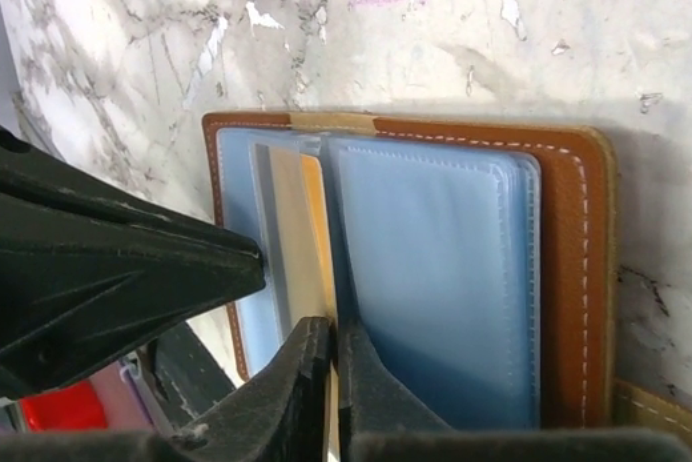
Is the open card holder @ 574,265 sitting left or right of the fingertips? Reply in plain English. For alignment with the open card holder @ 574,265, the direction of travel is right.
